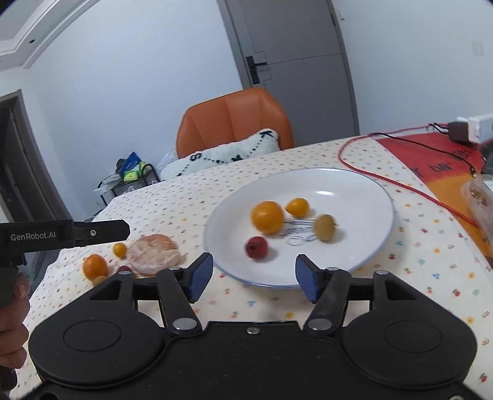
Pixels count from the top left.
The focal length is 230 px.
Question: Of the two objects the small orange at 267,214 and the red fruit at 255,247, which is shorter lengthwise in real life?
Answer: The red fruit.

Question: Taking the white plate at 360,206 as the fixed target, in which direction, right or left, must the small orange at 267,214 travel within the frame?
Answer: Right.

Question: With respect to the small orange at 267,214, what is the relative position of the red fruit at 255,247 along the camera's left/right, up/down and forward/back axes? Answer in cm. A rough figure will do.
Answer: Left: 1 centimeter, down: 3 centimeters, back: 2 centimeters.

